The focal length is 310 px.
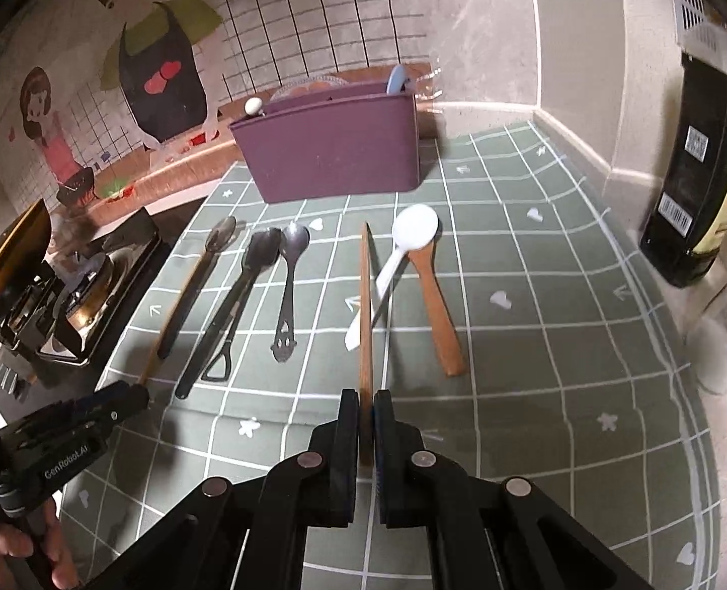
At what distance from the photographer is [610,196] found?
0.639ft

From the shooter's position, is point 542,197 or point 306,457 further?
point 542,197

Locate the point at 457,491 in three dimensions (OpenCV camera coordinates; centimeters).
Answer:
(2.3, 4.7, 6.1)

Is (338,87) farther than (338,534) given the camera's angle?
Yes

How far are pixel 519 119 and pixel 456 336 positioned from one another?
13.55 inches

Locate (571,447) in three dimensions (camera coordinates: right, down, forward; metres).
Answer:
(0.104, 0.073, 0.114)

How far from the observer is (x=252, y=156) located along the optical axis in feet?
0.955

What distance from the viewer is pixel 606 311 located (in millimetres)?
164

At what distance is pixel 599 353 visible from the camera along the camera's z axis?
0.146 metres

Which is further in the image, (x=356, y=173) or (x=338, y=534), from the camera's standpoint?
(x=356, y=173)

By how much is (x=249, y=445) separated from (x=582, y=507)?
0.179 m

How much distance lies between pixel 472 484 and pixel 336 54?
443 mm

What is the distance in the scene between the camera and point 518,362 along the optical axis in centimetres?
15.7

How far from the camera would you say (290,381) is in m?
0.178

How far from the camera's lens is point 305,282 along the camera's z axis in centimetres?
23.5

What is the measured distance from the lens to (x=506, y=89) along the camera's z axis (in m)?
0.316

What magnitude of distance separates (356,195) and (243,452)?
0.837 ft

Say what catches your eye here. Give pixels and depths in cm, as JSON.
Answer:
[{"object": "purple holder", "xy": [332, 144], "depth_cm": 26.8}, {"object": "white spoon", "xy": [407, 239], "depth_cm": 22.9}, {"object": "wooden spoon", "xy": [434, 304], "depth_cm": 19.1}]
